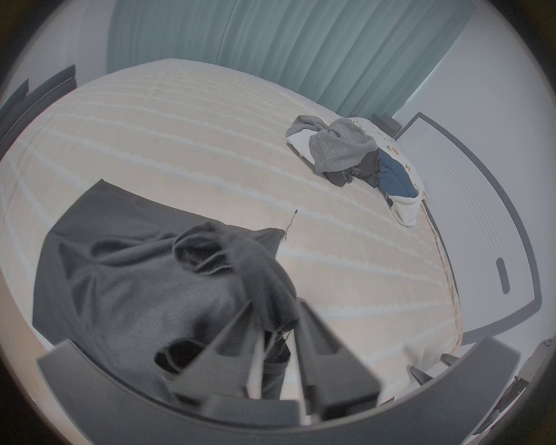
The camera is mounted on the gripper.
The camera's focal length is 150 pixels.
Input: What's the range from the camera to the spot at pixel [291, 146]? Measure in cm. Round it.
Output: 35
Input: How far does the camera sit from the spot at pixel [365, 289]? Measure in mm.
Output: 216
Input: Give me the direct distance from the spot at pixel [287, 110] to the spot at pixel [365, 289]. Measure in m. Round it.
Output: 0.64
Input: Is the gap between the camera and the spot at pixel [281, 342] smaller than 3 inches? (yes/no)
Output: No.
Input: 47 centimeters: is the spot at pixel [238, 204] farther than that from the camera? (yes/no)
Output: No.
